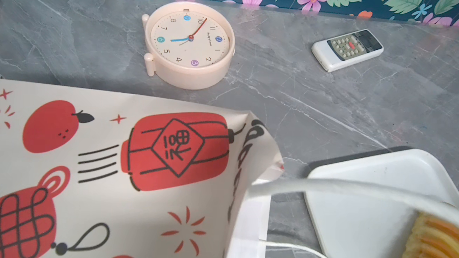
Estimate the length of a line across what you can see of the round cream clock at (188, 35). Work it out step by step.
Physical size ≈ 13.3 cm
Edge pixels: (188, 1), (188, 89)
Size in the image = 89 − 1 = 88 px
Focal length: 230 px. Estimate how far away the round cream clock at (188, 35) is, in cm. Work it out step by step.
Distance from the camera = focal length × physical size / size in the image = 230 × 13.3 / 88 = 34.8 cm
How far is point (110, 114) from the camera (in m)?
0.220
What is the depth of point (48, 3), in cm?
35.4
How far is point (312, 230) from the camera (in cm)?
27.2
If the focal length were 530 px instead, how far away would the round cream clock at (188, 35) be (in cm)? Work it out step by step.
Distance from the camera = focal length × physical size / size in the image = 530 × 13.3 / 88 = 80.1 cm
